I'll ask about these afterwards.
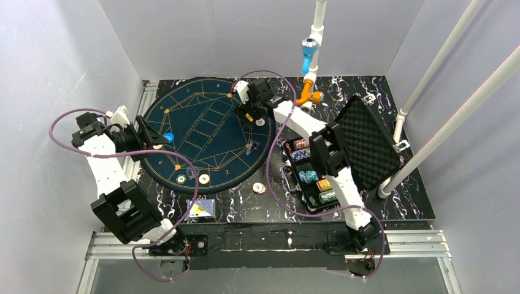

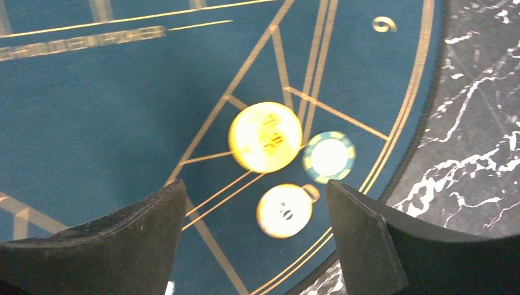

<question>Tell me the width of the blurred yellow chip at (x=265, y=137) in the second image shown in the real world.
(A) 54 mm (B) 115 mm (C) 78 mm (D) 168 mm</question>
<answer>A</answer>
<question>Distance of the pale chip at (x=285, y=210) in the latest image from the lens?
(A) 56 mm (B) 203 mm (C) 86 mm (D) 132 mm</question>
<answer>B</answer>
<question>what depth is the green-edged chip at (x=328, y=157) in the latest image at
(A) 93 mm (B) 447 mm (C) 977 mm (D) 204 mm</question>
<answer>D</answer>
